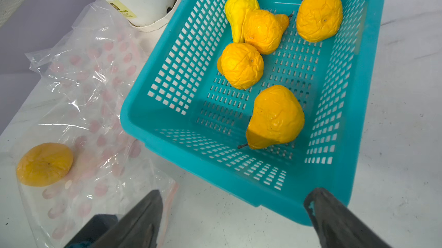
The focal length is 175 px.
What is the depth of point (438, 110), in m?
0.225
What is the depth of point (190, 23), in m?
0.290
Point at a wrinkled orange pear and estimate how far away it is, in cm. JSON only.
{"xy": [44, 164], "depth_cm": 31.4}
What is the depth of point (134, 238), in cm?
7.2
